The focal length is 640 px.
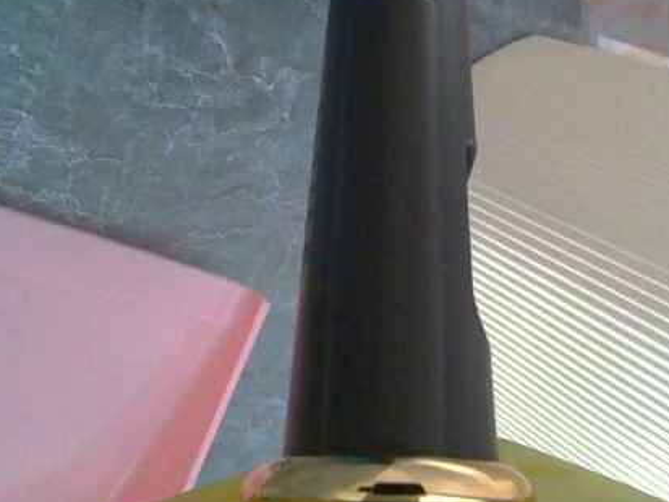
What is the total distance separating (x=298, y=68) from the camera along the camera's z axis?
228 millimetres

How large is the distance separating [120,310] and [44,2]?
101 millimetres

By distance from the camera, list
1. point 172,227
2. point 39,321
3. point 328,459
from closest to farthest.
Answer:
point 328,459 < point 39,321 < point 172,227

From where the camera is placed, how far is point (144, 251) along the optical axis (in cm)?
21.0

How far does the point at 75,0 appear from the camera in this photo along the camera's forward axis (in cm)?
15.3

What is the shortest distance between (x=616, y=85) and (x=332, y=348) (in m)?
0.296

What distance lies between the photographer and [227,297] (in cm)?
25.7

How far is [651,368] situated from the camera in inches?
9.81

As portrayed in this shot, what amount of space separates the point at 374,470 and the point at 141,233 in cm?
16.3

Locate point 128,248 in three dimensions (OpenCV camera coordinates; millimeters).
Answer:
(-64, -1, 204)

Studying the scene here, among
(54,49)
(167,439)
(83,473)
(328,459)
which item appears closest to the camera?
(328,459)

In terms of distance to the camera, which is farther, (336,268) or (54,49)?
(54,49)

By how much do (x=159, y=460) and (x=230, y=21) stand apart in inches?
6.68

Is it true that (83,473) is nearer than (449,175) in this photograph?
No

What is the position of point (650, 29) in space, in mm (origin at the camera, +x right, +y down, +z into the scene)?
(249, -174, 482)

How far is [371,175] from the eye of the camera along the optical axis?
0.249ft

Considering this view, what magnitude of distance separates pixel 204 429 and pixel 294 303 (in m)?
0.073

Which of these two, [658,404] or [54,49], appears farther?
[658,404]

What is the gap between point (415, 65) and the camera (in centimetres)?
8.3

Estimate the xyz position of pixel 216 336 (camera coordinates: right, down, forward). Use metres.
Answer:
(-0.047, 0.034, 0.261)

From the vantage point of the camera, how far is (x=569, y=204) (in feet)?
0.874

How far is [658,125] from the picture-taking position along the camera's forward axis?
11.09 inches
